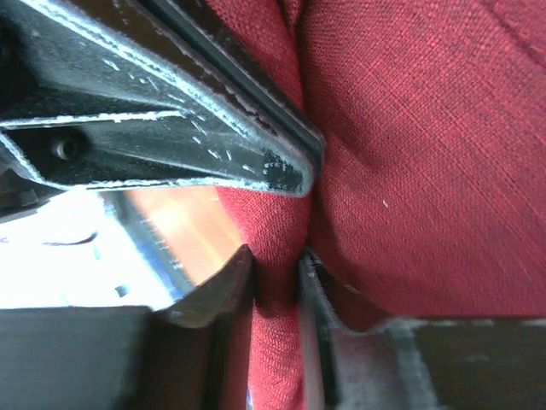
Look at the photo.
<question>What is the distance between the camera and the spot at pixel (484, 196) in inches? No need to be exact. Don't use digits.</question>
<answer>Three inches</answer>
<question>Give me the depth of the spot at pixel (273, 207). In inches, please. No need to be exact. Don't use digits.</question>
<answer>Five inches</answer>
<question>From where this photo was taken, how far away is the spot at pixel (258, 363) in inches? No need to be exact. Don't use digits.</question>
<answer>Six inches</answer>
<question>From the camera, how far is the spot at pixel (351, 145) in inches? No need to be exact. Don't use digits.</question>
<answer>Four inches</answer>
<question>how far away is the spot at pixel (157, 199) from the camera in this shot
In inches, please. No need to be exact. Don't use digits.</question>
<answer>Eleven inches</answer>
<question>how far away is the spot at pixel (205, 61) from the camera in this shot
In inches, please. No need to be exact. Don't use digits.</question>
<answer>Three inches</answer>
